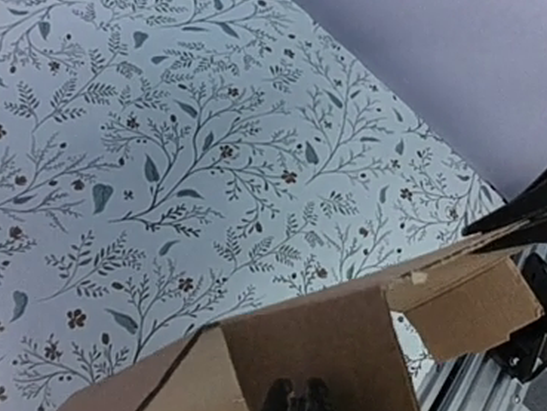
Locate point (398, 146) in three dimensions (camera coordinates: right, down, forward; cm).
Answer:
(16.9, -7.9, 66.6)

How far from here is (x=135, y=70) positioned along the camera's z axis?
21.76 inches

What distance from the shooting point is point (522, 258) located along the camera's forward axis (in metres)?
0.656

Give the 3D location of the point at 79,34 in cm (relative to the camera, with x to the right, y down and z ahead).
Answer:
(-23.3, -19.6, 54.5)

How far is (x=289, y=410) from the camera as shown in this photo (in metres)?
0.084

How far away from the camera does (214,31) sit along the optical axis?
637mm

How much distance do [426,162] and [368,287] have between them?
0.614m

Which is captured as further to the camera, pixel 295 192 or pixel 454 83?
pixel 454 83

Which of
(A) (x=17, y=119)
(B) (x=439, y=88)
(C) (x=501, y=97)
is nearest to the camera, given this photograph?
(A) (x=17, y=119)

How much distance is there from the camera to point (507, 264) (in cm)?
28.5

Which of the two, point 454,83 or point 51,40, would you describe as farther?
point 454,83

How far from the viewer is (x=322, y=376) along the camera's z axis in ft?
0.333

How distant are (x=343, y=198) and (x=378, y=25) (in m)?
0.330

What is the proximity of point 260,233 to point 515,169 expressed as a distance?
0.451 meters

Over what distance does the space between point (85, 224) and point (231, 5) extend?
40.3cm

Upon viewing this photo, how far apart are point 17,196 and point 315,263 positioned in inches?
11.82

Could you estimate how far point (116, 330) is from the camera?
1.340 feet

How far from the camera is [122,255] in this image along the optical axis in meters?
0.443

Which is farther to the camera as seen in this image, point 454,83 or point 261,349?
point 454,83

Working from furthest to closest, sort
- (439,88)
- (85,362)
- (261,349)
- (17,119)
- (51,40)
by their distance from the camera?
1. (439,88)
2. (51,40)
3. (17,119)
4. (85,362)
5. (261,349)

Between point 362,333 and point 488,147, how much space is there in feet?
2.380

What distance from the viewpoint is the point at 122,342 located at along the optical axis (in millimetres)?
405

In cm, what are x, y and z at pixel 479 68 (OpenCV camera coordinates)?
(30.3, -19.6, 68.0)
